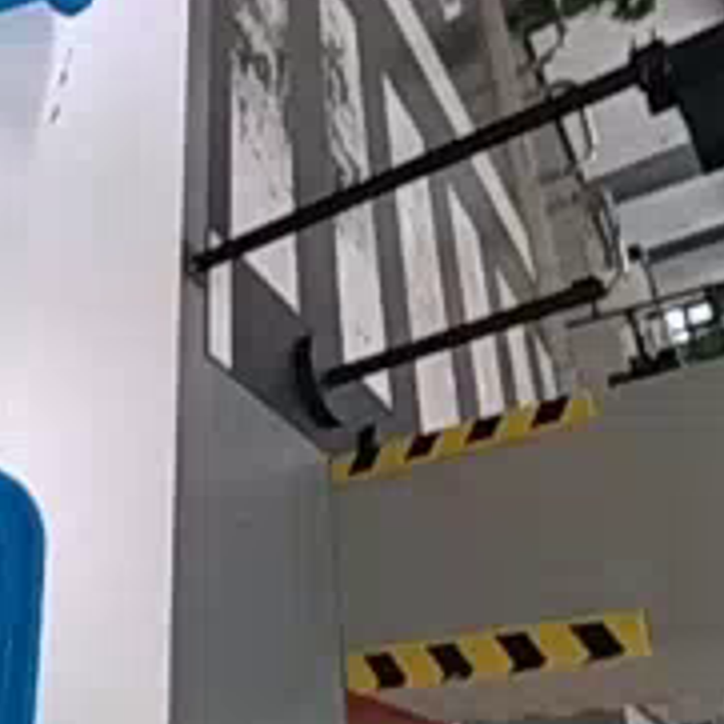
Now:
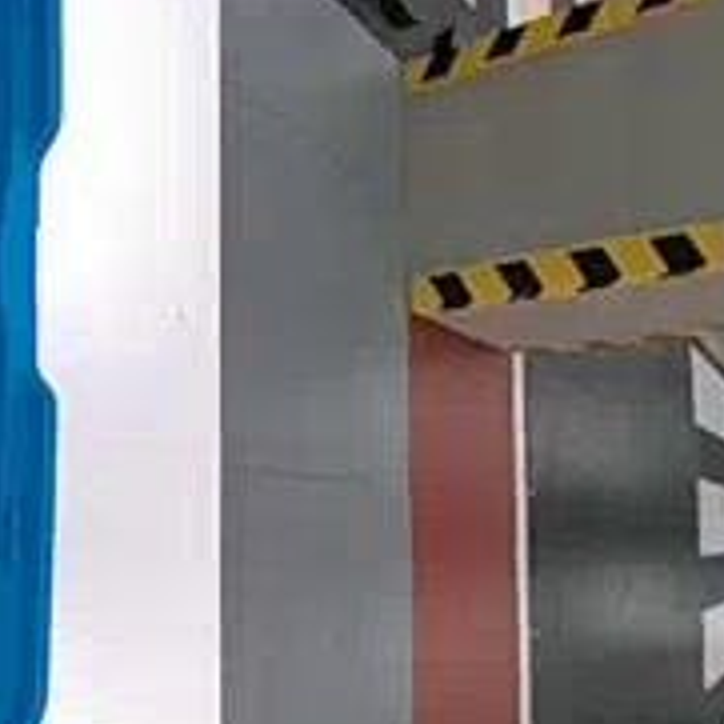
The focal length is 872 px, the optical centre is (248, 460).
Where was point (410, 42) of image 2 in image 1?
[335, 440]
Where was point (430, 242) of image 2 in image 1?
[364, 625]
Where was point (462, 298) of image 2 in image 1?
[396, 676]
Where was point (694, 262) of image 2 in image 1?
[614, 648]
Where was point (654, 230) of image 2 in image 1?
[572, 617]
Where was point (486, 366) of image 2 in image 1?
out of view
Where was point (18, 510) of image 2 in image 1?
out of view
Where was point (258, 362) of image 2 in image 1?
out of view
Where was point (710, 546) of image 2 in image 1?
out of view
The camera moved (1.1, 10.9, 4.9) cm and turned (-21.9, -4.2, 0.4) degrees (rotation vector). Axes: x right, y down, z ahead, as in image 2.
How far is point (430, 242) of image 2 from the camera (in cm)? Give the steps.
In image 1: (364, 625)
Lens distortion: small
With the camera's turn undone = (364, 625) rotated by (21.9, 4.2, -0.4) degrees = (431, 286)
Disparity in y = 286 - 242 = 44 px
Pixels from centre = 286 - 460 = -174 px
Depth = (focal length * move down - pixels from centre * move ahead) / disparity = (872 * 10.9 - (-174) * 4.9) / 44 = (9504.8 - (-852.6)) / 44 = 10357.4 / 44 = 235.4 cm
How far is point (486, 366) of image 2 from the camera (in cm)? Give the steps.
In image 1: out of view, so can't triangulate
Estimated depth ≈ 287.8 cm
